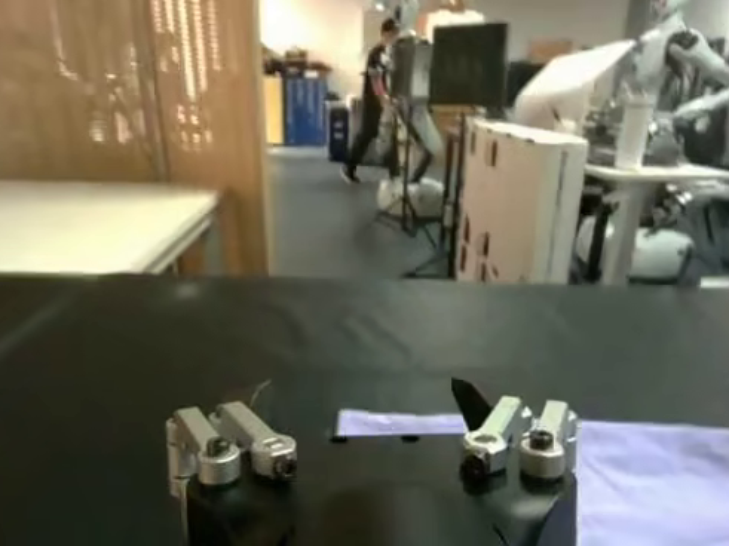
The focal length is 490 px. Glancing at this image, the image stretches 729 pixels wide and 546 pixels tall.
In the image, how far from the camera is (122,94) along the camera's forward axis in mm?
1212

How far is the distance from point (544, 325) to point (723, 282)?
6.424 ft

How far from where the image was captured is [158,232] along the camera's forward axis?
76.0cm

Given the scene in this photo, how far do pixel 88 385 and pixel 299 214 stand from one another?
366.2 centimetres

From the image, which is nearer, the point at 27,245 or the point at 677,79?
the point at 27,245

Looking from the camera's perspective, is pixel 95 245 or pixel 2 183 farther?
pixel 2 183

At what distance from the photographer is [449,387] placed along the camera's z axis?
381 millimetres

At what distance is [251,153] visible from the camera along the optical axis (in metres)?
1.011

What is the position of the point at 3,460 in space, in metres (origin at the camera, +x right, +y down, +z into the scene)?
(-0.226, 0.117, 0.293)

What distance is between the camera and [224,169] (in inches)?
42.65

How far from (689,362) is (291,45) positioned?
657.6 centimetres

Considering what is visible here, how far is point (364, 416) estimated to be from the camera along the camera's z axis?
1.109ft

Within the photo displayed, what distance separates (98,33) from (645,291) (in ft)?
4.220

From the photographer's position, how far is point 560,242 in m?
1.281

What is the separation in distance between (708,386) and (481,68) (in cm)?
185.7

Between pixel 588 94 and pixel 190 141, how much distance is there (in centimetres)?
174.5

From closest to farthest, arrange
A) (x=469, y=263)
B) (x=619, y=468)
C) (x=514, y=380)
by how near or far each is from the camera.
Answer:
(x=619, y=468) → (x=514, y=380) → (x=469, y=263)

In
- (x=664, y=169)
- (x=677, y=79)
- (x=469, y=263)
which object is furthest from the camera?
(x=677, y=79)

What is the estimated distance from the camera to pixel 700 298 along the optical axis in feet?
1.802

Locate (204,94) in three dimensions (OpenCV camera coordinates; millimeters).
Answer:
(-365, -405, 1089)

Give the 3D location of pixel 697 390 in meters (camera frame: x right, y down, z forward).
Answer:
(0.260, 0.092, 0.389)

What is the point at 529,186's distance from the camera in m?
1.304

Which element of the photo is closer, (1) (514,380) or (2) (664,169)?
(1) (514,380)
